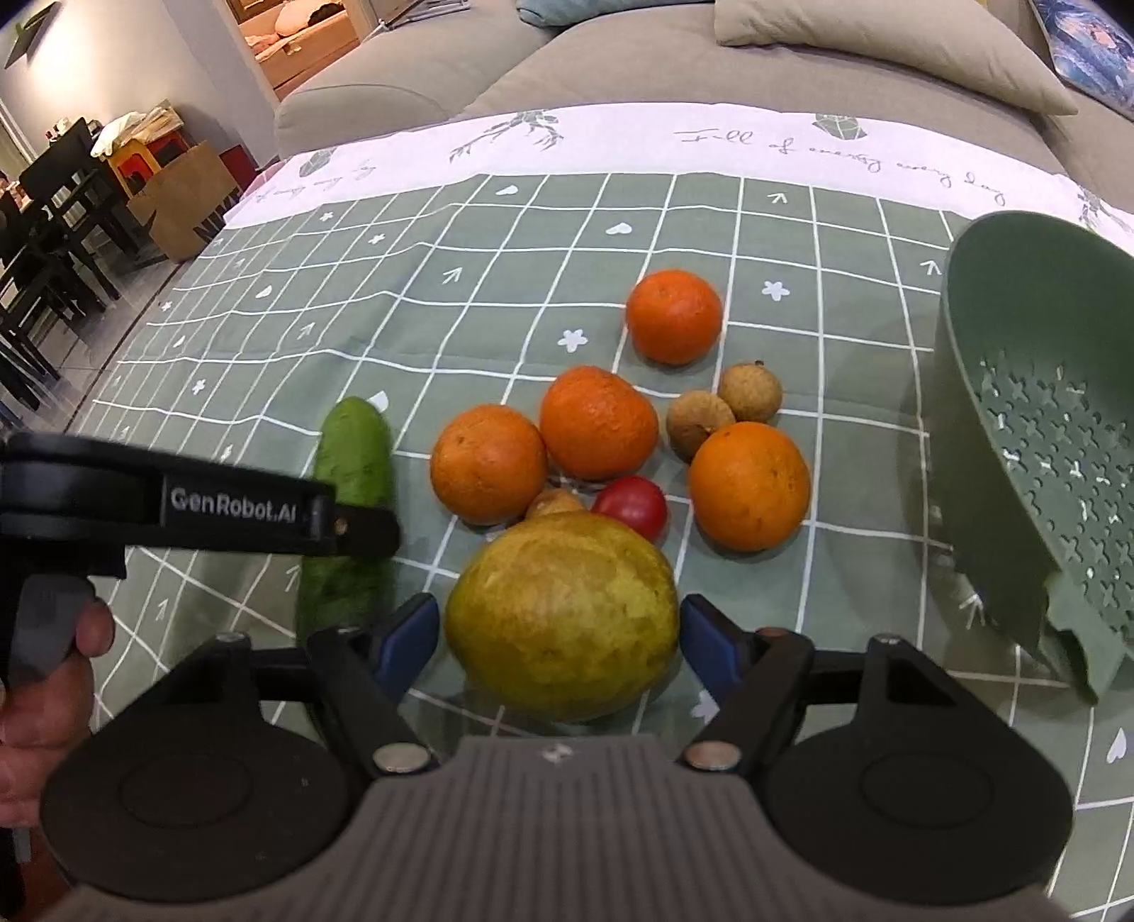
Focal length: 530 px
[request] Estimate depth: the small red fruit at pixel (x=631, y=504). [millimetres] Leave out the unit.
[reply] 179
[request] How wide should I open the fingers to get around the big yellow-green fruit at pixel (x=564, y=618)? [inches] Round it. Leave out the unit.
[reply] 2
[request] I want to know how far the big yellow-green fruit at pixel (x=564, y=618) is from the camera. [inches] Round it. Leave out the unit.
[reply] 5
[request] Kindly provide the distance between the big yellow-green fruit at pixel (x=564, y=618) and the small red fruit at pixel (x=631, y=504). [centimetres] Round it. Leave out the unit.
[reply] 7
